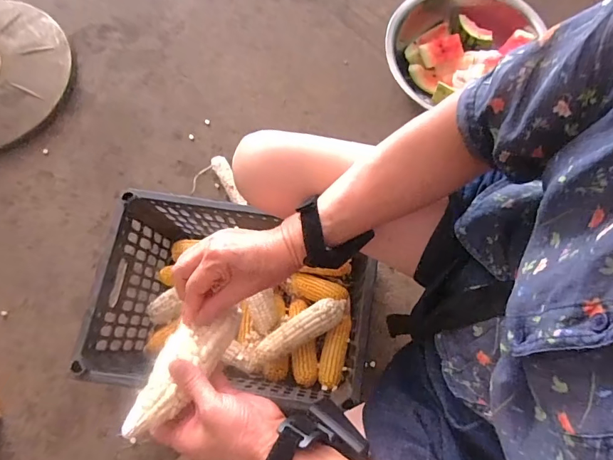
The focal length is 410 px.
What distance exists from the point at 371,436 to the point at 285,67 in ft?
2.974

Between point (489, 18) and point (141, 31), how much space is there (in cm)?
87.7

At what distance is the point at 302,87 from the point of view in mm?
1042

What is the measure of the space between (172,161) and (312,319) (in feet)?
1.695

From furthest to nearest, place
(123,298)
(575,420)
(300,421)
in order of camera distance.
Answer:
(123,298), (300,421), (575,420)

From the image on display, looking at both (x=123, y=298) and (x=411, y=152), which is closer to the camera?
(x=411, y=152)

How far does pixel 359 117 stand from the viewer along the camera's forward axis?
100.7cm

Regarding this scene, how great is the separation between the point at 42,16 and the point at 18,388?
89.0cm

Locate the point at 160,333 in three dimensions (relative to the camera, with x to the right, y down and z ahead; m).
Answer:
(-0.278, 0.200, 0.821)

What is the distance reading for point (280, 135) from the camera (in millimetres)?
479

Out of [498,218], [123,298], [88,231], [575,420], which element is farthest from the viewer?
[88,231]

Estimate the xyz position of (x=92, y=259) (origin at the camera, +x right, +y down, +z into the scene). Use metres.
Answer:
(-0.463, 0.065, 0.944)

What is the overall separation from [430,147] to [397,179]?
0.138ft

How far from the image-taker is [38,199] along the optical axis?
1.000m

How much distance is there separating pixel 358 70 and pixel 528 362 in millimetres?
913

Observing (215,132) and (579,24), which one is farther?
(215,132)

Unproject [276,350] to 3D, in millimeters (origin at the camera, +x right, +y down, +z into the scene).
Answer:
(-51, 218, 747)

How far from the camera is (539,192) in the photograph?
404 millimetres

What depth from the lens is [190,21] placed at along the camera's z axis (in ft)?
3.619

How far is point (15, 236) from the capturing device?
0.974 m

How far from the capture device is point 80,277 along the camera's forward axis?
36.85 inches

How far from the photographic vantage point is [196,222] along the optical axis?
815 mm

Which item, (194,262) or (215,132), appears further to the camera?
(215,132)
